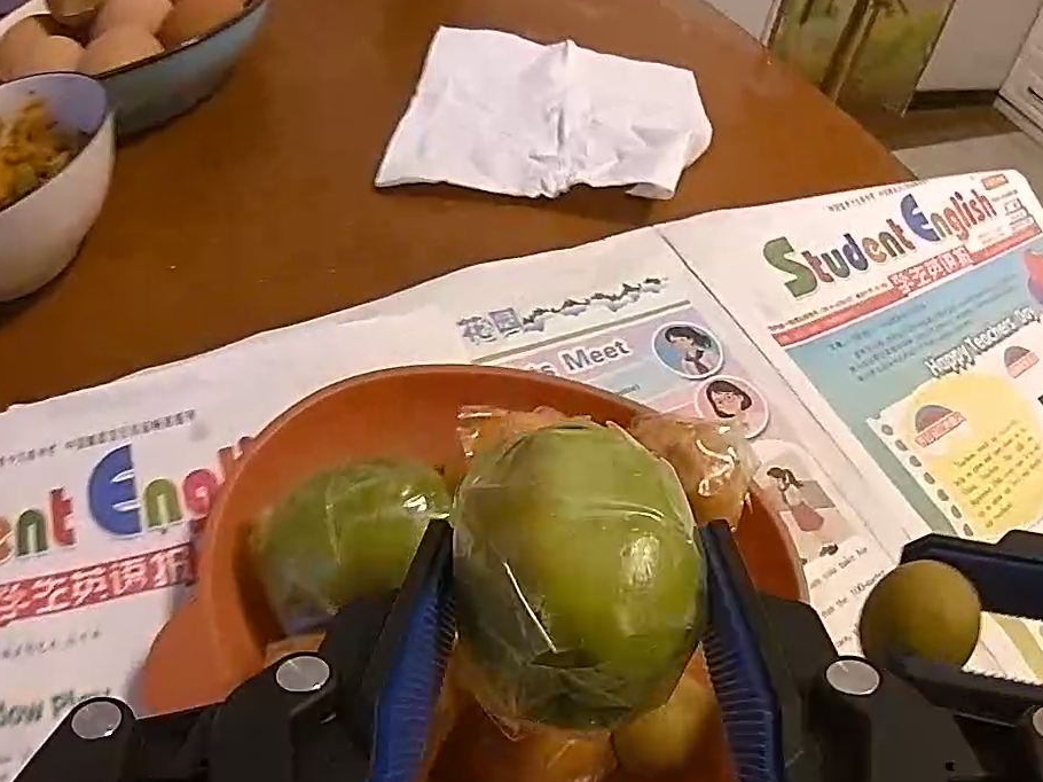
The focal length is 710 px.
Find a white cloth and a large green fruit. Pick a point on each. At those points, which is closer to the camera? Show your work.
White cloth: at (507, 115), depth ≈ 34.6 cm
Large green fruit: at (577, 560), depth ≈ 9.4 cm
Depths: 9.4 < 34.6
Answer: large green fruit
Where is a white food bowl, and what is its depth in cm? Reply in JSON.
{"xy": [16, 249], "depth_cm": 19.1}
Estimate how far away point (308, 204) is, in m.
0.283
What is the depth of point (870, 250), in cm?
31.9
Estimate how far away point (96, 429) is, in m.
0.190
